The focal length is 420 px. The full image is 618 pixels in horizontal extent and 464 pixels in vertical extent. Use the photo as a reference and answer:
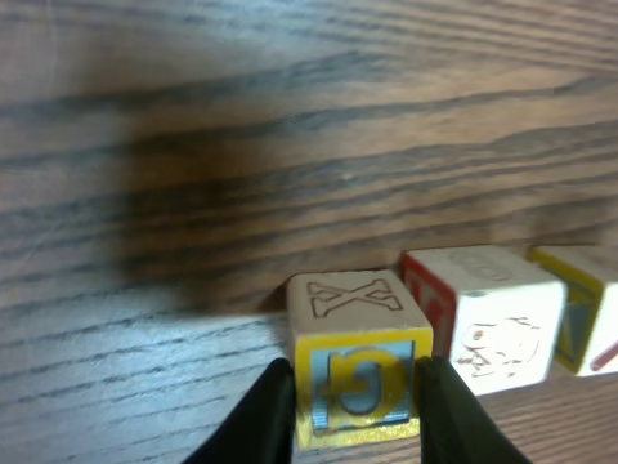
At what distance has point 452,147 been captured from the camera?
111 millimetres

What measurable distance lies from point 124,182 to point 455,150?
83mm

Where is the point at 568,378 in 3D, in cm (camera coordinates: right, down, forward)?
(10.1, 5.7, 15.2)

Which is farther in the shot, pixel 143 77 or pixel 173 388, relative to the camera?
pixel 173 388

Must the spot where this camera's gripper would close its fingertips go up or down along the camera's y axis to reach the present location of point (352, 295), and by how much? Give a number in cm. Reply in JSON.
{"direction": "up", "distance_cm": 1.8}

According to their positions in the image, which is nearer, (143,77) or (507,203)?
(143,77)

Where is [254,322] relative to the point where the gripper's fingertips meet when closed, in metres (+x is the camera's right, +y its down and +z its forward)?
(-0.023, -0.009, 0.020)

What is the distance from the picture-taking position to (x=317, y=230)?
0.11m

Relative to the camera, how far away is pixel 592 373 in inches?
4.33

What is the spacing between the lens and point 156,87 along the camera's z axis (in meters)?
0.09

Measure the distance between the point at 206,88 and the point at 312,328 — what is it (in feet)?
0.19

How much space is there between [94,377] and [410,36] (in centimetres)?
11.5

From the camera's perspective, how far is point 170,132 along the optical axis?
9.6 centimetres

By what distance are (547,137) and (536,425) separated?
0.11m

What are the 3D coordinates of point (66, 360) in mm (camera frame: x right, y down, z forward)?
(-59, 31, 107)

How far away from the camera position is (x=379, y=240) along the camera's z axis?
11.5 cm

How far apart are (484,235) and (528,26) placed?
59 mm

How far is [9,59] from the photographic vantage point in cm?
8.6

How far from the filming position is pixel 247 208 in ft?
0.34

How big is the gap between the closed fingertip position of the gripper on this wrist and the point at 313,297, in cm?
2.1

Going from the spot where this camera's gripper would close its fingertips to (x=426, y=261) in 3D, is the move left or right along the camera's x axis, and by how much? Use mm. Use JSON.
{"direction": "right", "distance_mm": 24}

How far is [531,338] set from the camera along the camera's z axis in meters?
0.10

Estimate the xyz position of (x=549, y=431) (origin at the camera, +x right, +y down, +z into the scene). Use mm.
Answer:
(97, 81, 160)

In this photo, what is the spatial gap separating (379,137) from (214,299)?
0.06 m

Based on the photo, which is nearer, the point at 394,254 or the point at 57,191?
the point at 57,191
